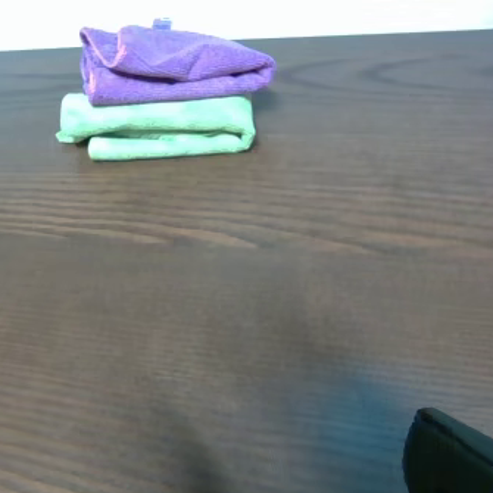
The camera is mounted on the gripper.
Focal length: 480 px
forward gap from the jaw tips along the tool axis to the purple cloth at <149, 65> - 0.33 metres
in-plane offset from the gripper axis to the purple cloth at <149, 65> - left by 0.02 metres, then up by 0.05 metres
